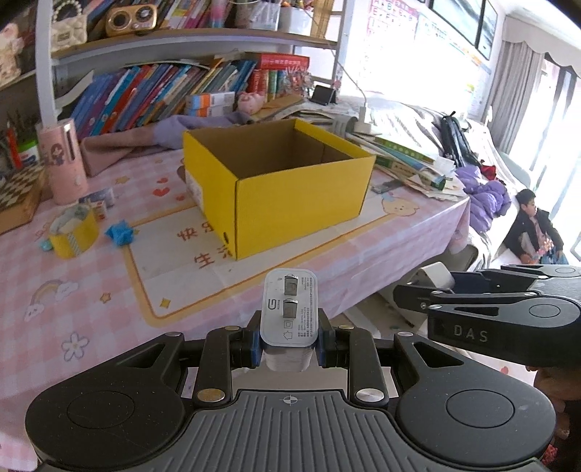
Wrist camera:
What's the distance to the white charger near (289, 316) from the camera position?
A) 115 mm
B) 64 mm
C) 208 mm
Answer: A)
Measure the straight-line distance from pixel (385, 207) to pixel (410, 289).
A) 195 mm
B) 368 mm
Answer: B)
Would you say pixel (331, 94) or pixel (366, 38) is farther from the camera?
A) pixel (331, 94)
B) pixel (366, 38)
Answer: B)
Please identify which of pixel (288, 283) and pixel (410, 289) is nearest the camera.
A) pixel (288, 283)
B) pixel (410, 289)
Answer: A)
